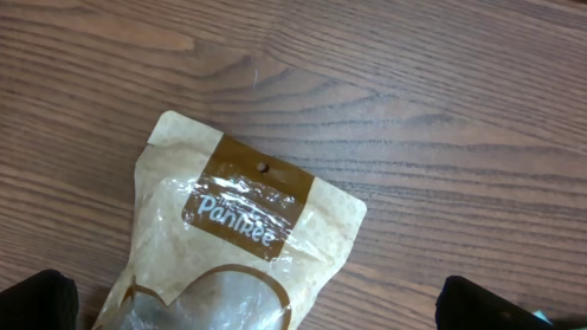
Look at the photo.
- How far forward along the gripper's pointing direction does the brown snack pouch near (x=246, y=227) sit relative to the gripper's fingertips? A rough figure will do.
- 13 centimetres.
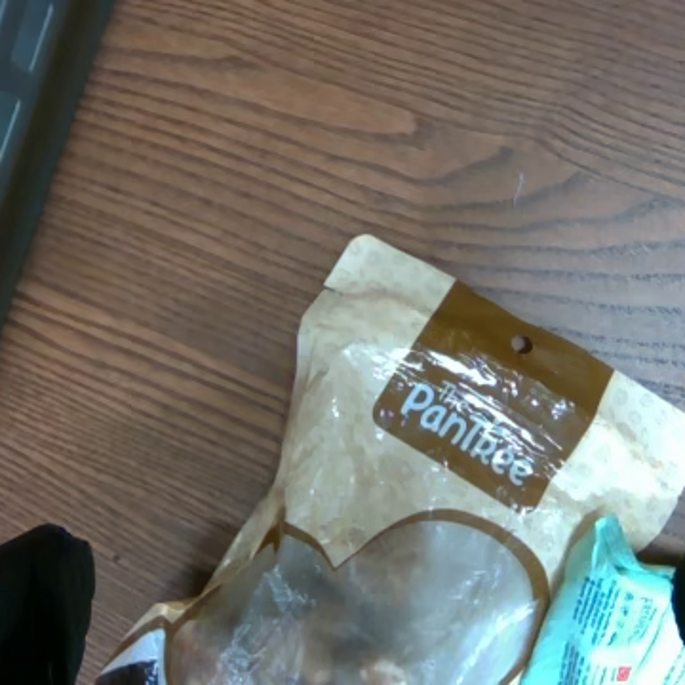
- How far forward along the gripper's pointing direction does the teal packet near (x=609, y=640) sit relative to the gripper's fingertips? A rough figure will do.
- 7 centimetres.
